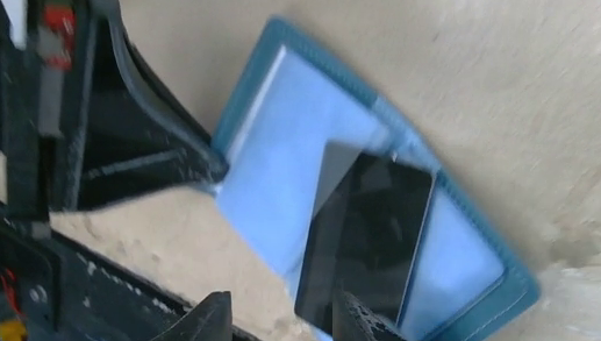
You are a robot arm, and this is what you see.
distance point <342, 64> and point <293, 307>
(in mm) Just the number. 127
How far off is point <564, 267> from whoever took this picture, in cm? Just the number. 18.6
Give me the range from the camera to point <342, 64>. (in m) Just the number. 0.220
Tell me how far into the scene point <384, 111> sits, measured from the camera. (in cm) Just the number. 21.0
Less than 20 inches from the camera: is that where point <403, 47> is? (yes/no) yes
